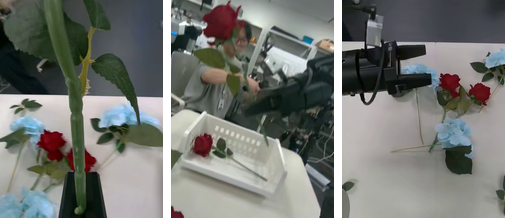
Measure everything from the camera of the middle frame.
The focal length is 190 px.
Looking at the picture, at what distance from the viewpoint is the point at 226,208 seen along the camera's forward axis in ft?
1.73

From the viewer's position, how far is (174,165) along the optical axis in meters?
0.60

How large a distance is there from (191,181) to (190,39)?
1894 mm

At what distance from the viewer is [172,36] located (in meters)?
1.98

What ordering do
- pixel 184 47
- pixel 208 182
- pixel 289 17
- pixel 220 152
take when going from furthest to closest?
1. pixel 289 17
2. pixel 184 47
3. pixel 220 152
4. pixel 208 182

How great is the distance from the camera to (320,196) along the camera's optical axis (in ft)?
7.01

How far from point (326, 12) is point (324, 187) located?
4.00 meters

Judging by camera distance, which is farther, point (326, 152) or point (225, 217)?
point (326, 152)

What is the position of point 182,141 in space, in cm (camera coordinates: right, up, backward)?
(-23.1, -10.6, -59.6)

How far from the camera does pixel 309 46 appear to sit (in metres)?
5.12

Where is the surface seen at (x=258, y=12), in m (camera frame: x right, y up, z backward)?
(0.166, 2.665, -5.117)

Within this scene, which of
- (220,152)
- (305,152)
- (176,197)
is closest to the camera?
(176,197)

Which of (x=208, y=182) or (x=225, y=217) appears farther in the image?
(x=208, y=182)

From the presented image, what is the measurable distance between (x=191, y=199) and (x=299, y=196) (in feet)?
1.37

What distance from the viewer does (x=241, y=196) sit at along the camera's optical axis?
0.59m

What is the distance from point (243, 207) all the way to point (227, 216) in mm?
68

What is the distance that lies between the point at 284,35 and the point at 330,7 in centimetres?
128.9

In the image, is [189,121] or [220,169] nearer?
[220,169]

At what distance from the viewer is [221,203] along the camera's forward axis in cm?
53.8

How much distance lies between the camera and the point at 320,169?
2.78 meters

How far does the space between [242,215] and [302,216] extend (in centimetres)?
22.1

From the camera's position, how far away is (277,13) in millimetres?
5092

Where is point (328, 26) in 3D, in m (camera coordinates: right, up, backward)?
(2.018, 2.206, -5.069)
